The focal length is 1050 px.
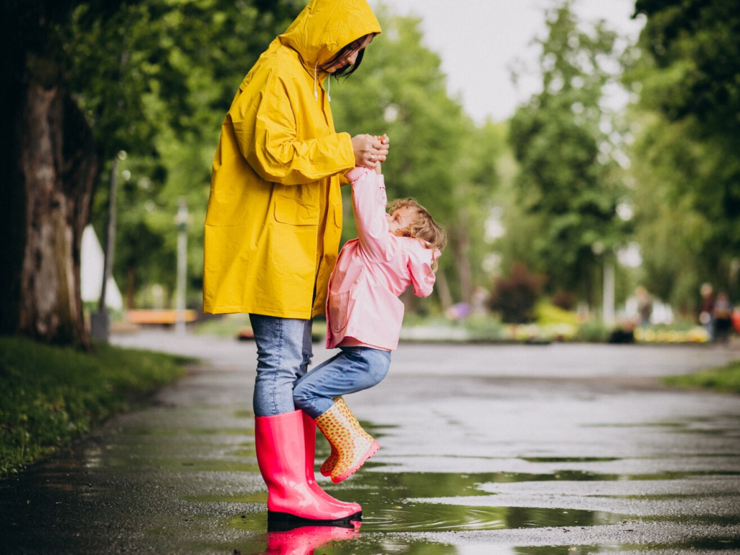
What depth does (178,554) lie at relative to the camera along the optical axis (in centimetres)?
365

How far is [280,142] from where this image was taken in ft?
14.3

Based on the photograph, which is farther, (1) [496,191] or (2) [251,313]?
(1) [496,191]

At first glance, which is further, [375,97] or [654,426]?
[375,97]

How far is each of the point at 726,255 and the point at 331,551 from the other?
30.0m

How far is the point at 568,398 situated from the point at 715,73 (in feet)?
17.6

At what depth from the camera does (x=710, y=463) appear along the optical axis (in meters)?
6.79

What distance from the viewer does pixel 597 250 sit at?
48469 millimetres

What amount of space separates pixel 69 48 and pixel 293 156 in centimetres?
1032

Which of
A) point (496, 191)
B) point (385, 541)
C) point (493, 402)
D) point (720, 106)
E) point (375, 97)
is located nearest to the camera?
point (385, 541)

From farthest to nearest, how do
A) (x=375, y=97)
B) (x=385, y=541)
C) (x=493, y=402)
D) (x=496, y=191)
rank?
(x=496, y=191)
(x=375, y=97)
(x=493, y=402)
(x=385, y=541)

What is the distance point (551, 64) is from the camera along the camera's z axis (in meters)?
47.6

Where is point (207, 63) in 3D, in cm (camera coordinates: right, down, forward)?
(-269, -354, 1742)

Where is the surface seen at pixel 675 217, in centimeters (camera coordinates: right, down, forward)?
(1165, -228, 4016)

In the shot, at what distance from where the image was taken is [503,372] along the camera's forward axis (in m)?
18.7

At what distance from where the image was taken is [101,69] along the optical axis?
14008 millimetres

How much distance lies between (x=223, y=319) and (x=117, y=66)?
110 ft

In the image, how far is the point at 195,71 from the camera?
19094 mm

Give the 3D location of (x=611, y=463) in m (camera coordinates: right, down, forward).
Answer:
(1.56, 1.20, 6.79)

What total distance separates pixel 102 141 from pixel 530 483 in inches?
377

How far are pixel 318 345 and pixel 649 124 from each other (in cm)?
1263

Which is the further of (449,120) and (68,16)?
(449,120)

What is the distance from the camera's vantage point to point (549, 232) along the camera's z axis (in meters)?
49.1
